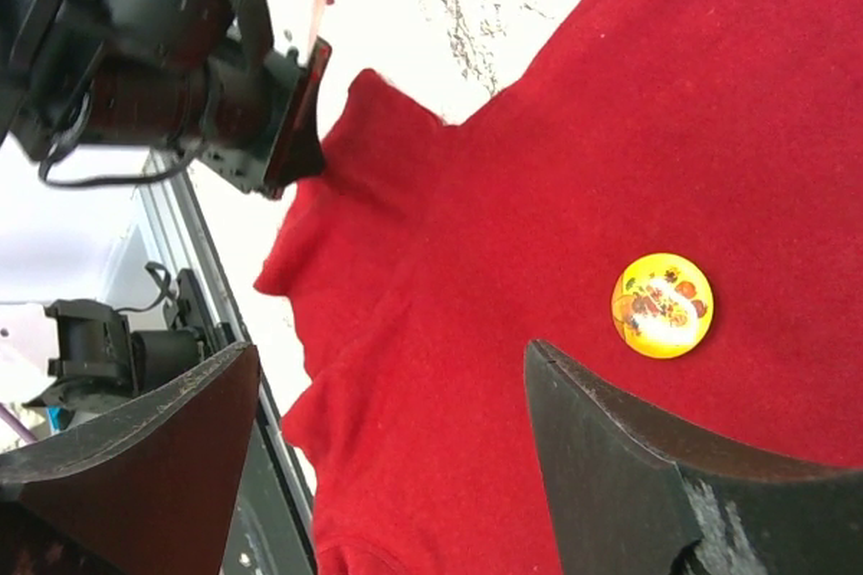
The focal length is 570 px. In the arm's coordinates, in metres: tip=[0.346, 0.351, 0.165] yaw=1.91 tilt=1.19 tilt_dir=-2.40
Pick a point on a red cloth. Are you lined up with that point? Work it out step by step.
Red cloth: at (688, 118)
Where the gripper would land if lowered straight down: (627, 355)
Error right in the picture ≈ 0.037 m
Error up in the picture ≈ 0.098 m
Picture right, in the arm's axes = (cos(yaw), sin(yaw)) = (cos(1.91), sin(1.91)) = (-0.333, 0.943)
Picture up, in the arm's axes = (-sin(yaw), cos(yaw)) = (-0.943, -0.333)
Move = error right × picture right + error up × picture up = 0.037 × (-0.333, 0.943) + 0.098 × (-0.943, -0.333) = (-0.105, 0.002) m
Target = tip + move = (0.346, 0.351) + (-0.105, 0.002) = (0.241, 0.353) m
Distance to move = √((-0.105)² + 0.002²) = 0.105 m
Lined up (within 0.02 m)? 0.105 ≥ 0.02, so no
